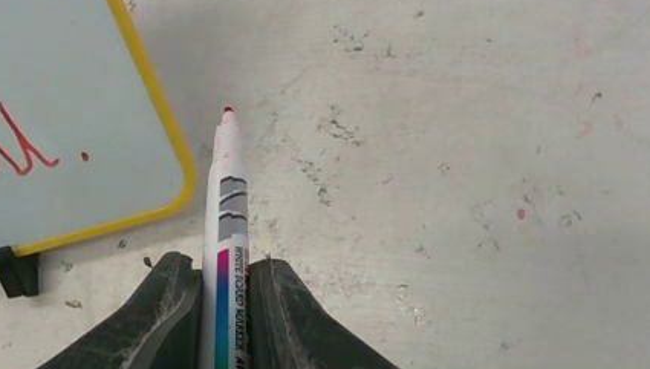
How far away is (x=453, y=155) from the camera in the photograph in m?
0.37

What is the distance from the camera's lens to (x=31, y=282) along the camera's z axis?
0.37 metres

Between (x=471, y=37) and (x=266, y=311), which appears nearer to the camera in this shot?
(x=266, y=311)

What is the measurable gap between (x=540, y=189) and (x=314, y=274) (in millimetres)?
123

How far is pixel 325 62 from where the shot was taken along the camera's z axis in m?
0.40

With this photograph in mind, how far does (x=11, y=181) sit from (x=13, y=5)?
3.83 inches

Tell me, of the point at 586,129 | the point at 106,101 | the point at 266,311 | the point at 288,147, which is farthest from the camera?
the point at 288,147

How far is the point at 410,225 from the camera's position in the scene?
35.7 cm

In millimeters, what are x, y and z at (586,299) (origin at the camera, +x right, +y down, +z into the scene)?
(122, 54, 331)

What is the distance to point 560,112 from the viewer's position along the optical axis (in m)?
0.36

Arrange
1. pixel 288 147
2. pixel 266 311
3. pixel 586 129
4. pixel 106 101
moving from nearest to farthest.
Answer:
pixel 266 311 < pixel 106 101 < pixel 586 129 < pixel 288 147

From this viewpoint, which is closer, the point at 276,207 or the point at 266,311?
the point at 266,311

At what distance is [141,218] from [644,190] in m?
0.26

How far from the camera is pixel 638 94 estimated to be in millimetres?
360

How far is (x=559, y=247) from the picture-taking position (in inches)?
13.43

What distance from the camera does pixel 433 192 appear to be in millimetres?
361

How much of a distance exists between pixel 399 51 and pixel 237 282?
0.29m

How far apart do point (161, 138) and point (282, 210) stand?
8.1 cm

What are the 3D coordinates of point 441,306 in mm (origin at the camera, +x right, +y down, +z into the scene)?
(57, 61, 341)

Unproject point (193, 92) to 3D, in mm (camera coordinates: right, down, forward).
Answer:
(-82, -57, 408)

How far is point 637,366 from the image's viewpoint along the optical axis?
0.32 metres

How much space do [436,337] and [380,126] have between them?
0.388ft

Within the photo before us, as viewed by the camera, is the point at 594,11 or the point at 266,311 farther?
the point at 594,11
